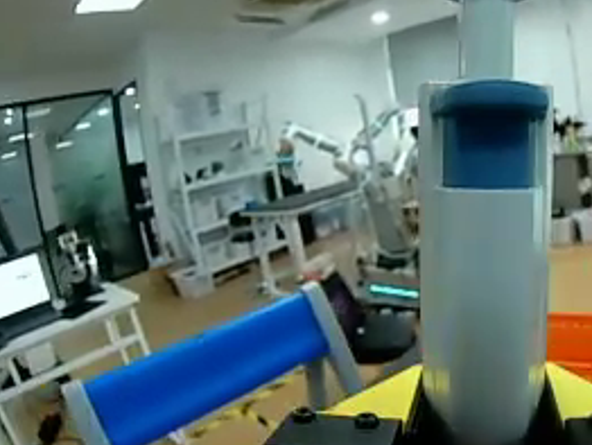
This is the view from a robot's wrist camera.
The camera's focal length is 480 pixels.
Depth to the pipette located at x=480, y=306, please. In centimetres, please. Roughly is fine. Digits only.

8

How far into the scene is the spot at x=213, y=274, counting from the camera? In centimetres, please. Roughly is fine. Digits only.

498

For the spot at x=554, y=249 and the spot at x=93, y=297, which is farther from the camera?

spot at x=554, y=249

